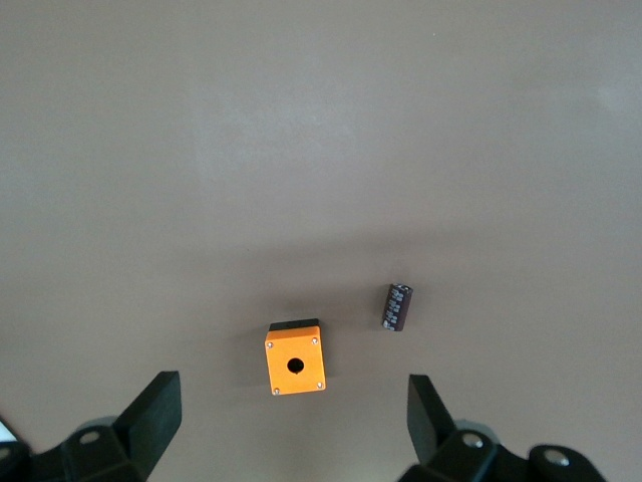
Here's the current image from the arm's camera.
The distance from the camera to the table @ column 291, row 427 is 59 cm.
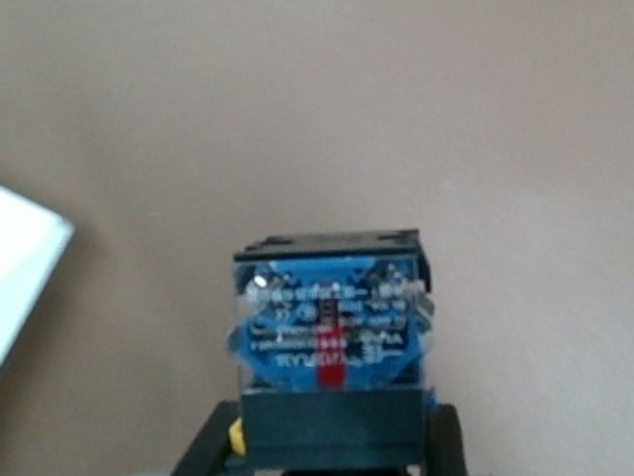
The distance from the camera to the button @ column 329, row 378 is 13 cm.
